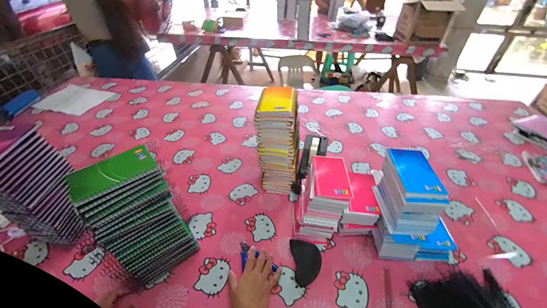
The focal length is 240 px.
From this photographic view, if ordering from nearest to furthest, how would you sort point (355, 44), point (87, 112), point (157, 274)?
point (157, 274) → point (87, 112) → point (355, 44)

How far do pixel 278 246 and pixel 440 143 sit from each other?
76.6cm

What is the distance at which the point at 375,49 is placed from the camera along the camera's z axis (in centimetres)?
190.9

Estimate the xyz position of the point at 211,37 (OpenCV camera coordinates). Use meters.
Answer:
(-0.541, -1.015, 2.067)

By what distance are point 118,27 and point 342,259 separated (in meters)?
1.641

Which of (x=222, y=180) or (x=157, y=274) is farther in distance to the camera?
(x=222, y=180)

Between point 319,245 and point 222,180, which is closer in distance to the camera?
point 319,245

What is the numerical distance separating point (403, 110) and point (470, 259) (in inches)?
27.94

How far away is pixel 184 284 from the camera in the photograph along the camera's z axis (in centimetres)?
54.4

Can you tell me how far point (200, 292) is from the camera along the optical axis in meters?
0.530

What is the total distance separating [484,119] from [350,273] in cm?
100.7

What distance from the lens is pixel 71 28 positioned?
4.271 feet

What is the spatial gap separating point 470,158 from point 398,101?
432 mm

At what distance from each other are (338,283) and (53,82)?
1.659 metres

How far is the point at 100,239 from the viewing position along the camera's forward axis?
1.370ft

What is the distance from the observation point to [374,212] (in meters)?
0.554

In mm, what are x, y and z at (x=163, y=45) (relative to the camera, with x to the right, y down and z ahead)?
(-999, -989, 2153)

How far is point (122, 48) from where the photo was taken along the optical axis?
1.446 meters

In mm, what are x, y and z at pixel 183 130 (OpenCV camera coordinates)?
(-375, -96, 988)

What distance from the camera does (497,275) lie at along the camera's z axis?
570 mm

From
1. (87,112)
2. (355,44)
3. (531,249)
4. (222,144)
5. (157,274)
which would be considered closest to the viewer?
(157,274)

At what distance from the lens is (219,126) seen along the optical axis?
3.317 ft
